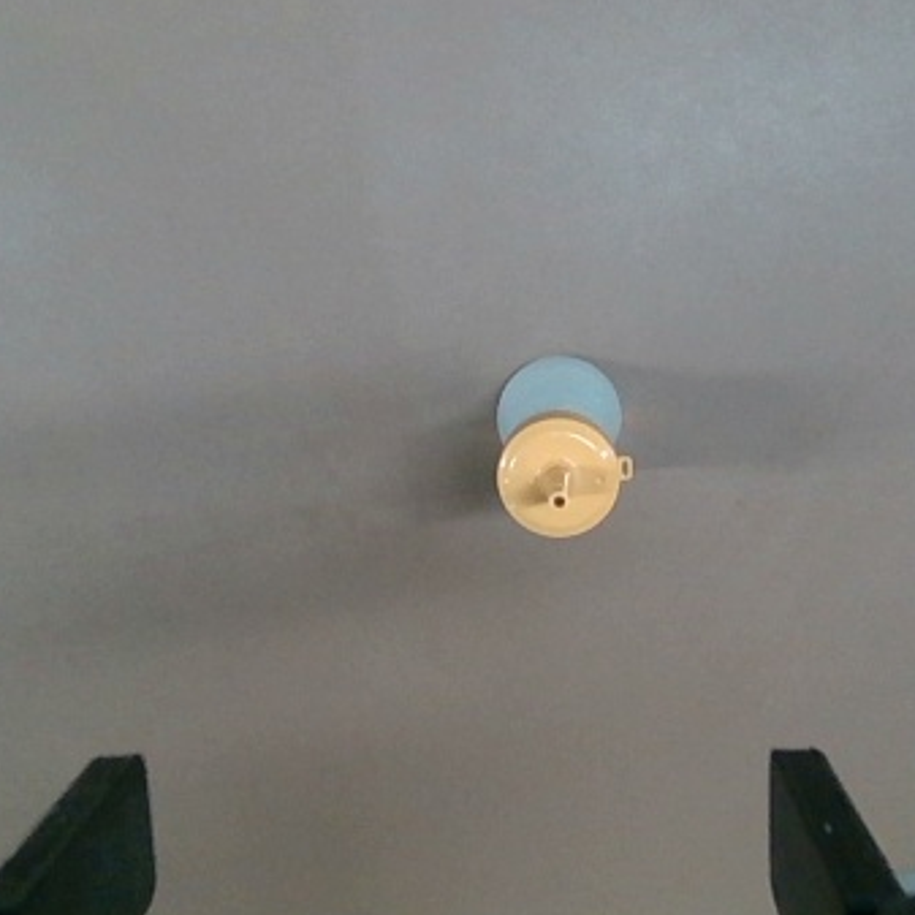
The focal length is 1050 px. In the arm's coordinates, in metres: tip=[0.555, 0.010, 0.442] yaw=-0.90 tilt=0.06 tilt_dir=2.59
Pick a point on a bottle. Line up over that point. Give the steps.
Bottle: pixel (566, 465)
Where the gripper would land: (539, 429)
Gap right in the picture ≈ 0.011 m
Gap up in the picture ≈ -0.014 m
Picture right, in the arm's axes = (cos(yaw), sin(yaw)) = (cos(-0.90), sin(-0.90)) = (0.622, -0.783)
Picture up, in the arm's axes = (-sin(yaw), cos(yaw)) = (0.783, 0.622)
Move = gap right · picture right + gap up · picture up = 0.011 · (0.622, -0.783) + (-0.014) · (0.783, 0.622) = (-0.004, -0.017) m
New position = tip + move = (0.555, 0.010) + (-0.004, -0.017) = (0.551, -0.007) m
Distance to move = √((-0.004)² + (-0.017)²) = 0.017 m
Lined up before moving (within 0.02 m)? 0.017 < 0.02, so yes
